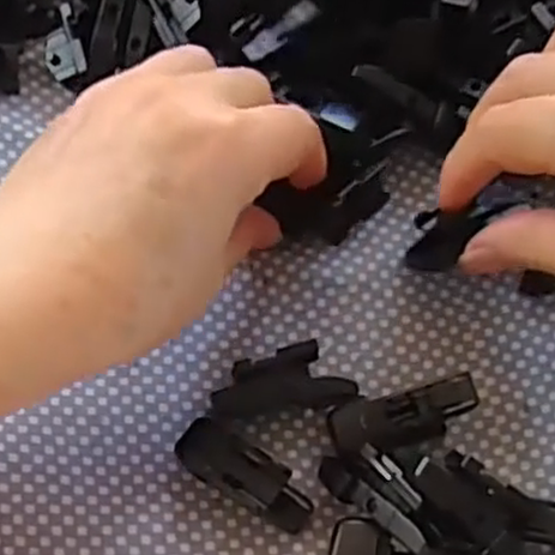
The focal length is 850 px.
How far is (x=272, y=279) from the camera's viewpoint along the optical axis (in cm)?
29.4

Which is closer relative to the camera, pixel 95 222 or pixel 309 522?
pixel 95 222

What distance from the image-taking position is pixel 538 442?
0.903 ft

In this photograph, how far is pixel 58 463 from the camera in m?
0.270

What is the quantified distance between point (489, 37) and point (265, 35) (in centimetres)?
7.8

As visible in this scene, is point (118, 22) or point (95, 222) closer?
point (95, 222)

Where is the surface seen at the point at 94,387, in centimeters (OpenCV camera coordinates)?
(-6.1, 3.7, 28.0)

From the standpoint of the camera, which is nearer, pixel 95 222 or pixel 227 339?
pixel 95 222

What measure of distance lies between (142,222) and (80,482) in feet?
0.330

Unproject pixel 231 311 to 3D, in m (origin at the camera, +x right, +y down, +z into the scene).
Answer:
(-0.016, 0.012, 0.292)

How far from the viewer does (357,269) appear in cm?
29.4

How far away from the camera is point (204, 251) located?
0.229m

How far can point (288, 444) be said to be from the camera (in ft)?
0.901

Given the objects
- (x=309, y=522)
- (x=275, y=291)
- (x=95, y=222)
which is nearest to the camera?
(x=95, y=222)

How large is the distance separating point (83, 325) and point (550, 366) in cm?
16.2

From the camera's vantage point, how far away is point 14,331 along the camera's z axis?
0.207m

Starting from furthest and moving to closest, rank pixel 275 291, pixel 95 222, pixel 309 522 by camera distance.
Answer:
pixel 275 291 > pixel 309 522 > pixel 95 222

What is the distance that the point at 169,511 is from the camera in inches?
10.41

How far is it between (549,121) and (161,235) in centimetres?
10.9

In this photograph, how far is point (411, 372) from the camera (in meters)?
0.284

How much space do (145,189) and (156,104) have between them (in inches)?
0.97

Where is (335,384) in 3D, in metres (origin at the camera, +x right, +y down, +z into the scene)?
(0.019, 0.035, 0.273)

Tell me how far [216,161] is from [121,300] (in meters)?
0.044
